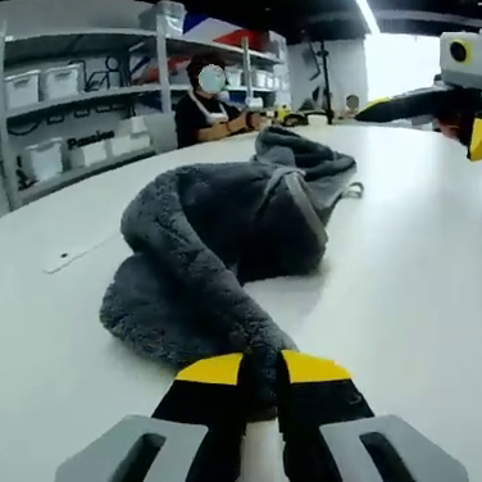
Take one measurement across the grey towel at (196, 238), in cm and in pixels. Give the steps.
Real size ~ 13.1 cm
Endpoints: (125, 213), (297, 274)
Apparent size = sqrt((297 - 125)**2 + (274 - 213)**2) = 182 px
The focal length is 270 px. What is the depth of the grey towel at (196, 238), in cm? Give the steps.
Depth = focal length * real size / apparent size = 270 * 13.1 / 182 = 19.4 cm
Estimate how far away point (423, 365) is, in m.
0.106
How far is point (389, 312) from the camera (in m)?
0.147
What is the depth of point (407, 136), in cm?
106.4
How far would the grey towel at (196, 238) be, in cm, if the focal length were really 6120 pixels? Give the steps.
Depth = focal length * real size / apparent size = 6120 * 13.1 / 182 = 440.5 cm
